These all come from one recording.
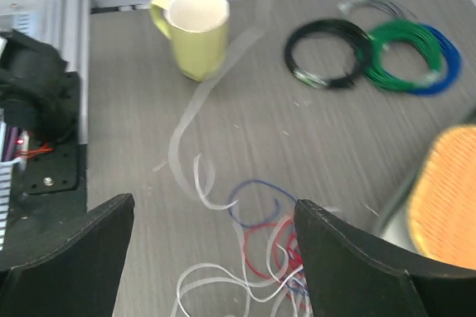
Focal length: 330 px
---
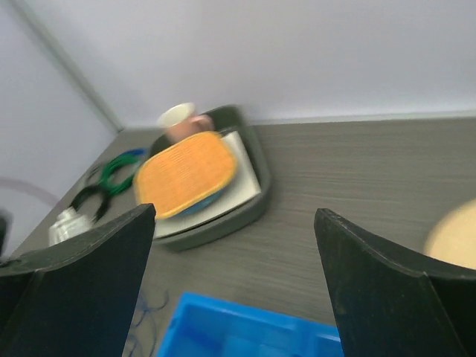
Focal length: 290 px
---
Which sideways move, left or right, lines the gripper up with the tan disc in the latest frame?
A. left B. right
B.
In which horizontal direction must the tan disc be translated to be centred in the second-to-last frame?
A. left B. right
A.
